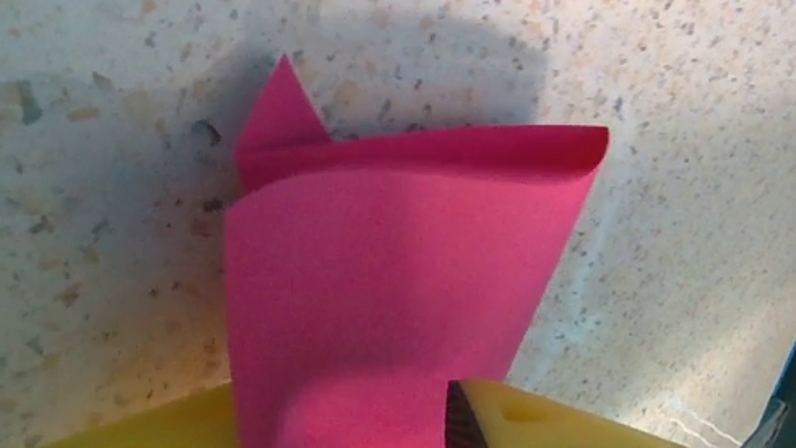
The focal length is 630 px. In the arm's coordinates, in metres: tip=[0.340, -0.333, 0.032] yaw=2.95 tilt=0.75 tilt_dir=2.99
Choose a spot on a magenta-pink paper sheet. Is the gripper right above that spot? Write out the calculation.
Magenta-pink paper sheet: pixel (376, 273)
Where the gripper would land: (346, 389)
Gap right in the picture ~ 0.006 m
Gap up in the picture ~ 0.018 m
Picture right, in the arm's axes = (cos(yaw), sin(yaw)) = (cos(2.95), sin(2.95)) = (-0.982, 0.190)
Picture up, in the arm's axes = (-sin(yaw), cos(yaw)) = (-0.190, -0.982)
Move = gap right * picture right + gap up * picture up = 0.006 * (-0.982, 0.190) + 0.018 * (-0.190, -0.982) = (-0.009, -0.017) m
Target = tip + move = (0.340, -0.333) + (-0.009, -0.017) = (0.331, -0.350) m
Distance to move = sqrt((-0.009)**2 + (-0.017)**2) = 0.019 m
Lined up (within 0.02 m)? 0.019 < 0.02, so yes
